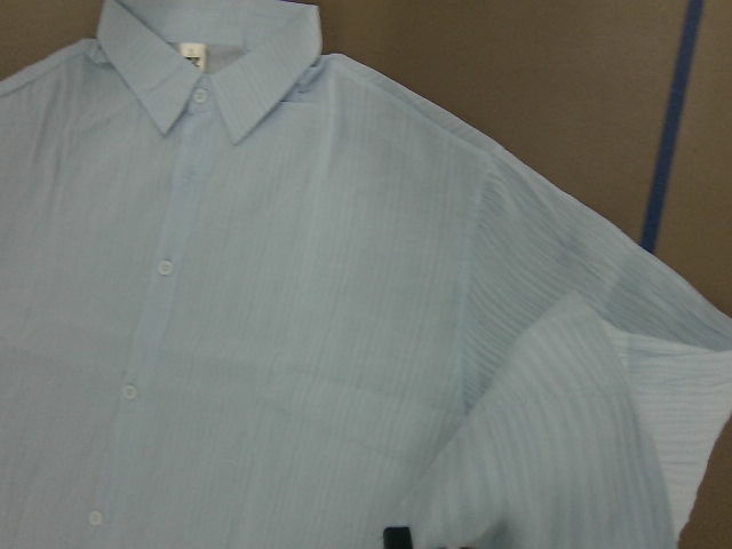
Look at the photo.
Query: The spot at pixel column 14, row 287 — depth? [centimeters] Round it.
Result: ~48 centimeters
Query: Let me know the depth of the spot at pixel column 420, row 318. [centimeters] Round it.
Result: ~38 centimeters
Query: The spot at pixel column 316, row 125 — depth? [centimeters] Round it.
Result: ~42 centimeters
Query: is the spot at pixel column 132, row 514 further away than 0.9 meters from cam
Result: No
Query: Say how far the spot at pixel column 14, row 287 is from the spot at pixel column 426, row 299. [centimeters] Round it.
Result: ~37 centimeters
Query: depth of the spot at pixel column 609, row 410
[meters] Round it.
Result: ~0.27 meters
